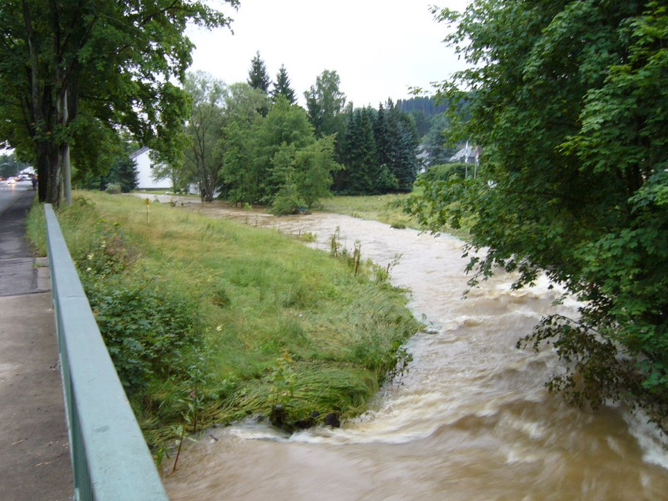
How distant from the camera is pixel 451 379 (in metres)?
9.49

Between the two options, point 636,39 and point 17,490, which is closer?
point 17,490

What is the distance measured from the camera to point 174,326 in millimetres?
7944

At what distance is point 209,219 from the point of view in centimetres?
2875

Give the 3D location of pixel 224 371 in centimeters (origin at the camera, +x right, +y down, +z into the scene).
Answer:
(-160, 177, 849)

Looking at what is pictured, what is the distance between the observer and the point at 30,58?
1886cm

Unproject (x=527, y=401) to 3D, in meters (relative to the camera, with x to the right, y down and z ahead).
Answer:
(2.79, 2.18, 8.36)

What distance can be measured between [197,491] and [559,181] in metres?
5.97

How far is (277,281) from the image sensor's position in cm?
1415

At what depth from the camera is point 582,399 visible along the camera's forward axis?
793 centimetres

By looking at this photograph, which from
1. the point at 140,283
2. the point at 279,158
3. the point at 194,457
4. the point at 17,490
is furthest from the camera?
the point at 279,158

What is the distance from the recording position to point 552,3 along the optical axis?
7409 millimetres

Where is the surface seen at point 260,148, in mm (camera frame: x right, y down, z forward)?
(-7329, -10163, 57780)

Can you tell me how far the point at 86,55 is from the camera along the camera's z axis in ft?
53.7

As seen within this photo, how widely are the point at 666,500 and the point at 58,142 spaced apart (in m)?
18.6

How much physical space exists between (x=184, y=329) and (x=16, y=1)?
15.7 m

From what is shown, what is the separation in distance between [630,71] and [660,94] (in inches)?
27.4

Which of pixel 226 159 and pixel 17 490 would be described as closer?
pixel 17 490

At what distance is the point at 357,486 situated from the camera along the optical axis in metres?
6.10

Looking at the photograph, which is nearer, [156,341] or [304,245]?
[156,341]

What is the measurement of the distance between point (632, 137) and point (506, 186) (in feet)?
7.10

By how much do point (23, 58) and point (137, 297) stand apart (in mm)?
15937

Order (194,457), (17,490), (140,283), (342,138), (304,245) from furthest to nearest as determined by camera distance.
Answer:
1. (342,138)
2. (304,245)
3. (140,283)
4. (194,457)
5. (17,490)
